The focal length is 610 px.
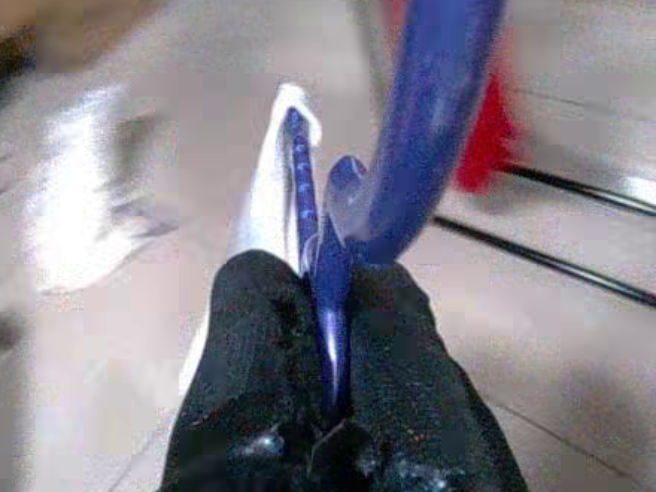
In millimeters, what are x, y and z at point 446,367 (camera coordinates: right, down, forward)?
(13, 14, 69)

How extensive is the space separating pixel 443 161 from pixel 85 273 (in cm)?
118.7

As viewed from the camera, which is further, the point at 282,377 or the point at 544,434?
the point at 544,434

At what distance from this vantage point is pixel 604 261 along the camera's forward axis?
913 mm

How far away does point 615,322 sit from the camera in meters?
0.857

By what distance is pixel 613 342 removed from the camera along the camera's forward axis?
84.4 cm

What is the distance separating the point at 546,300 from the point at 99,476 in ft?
2.357

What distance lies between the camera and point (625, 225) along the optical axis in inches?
36.81

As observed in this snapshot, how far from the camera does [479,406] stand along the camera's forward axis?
0.067 metres

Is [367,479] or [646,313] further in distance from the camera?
[646,313]

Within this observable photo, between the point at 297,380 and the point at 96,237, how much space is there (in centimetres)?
117.9

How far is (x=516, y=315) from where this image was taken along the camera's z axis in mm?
883

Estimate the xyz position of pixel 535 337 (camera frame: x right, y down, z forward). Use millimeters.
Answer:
(286, 127, 864)

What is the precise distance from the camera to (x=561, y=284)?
896 mm

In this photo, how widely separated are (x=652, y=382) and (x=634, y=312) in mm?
99

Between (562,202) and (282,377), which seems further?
(562,202)

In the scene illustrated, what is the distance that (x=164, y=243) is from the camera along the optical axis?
3.701 ft

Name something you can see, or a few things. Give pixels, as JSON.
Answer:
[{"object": "blue hanger", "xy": [431, 76]}]
